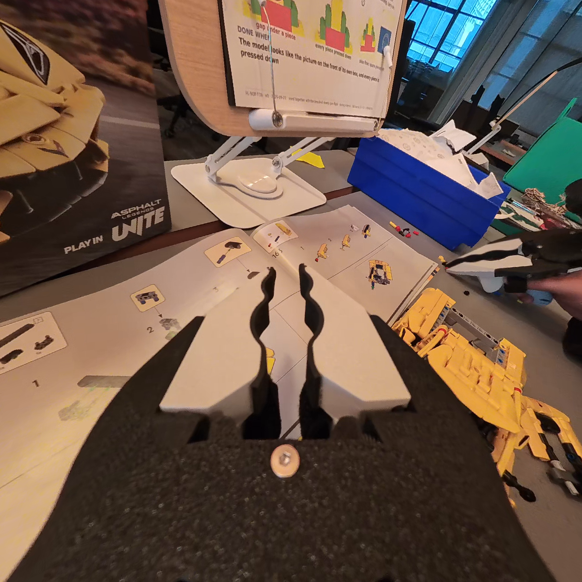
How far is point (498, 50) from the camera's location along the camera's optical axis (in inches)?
182.97

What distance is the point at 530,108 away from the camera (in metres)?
4.857

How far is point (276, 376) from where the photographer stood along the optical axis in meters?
0.194

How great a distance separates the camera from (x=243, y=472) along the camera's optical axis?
0.157 feet

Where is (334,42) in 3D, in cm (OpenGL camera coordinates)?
(4.6, 26.3, -25.8)

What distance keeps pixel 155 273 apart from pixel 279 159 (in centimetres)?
32.2

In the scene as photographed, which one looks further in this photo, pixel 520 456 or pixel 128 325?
pixel 520 456

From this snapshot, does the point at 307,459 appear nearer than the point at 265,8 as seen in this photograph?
Yes

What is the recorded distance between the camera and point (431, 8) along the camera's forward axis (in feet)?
14.894

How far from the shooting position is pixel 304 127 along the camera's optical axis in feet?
0.810

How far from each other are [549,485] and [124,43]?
0.477 meters

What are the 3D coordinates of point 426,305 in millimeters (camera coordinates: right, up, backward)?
(141, -15, -254)

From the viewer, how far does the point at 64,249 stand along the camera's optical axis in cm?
19.8

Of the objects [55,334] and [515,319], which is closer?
[55,334]

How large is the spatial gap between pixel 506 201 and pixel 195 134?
2.156 m

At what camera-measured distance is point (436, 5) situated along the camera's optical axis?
177.26 inches

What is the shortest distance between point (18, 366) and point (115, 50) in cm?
21.4
